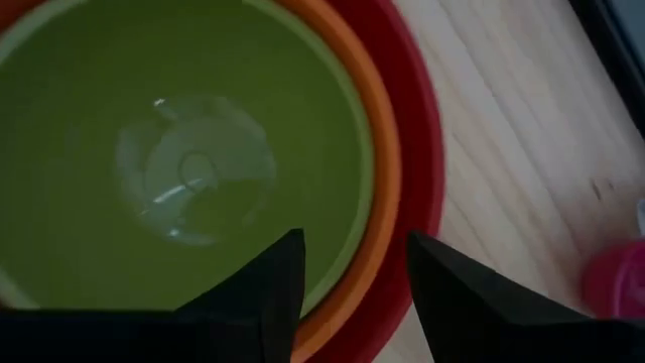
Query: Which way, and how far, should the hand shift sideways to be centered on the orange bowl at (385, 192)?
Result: right by 2.2 centimeters
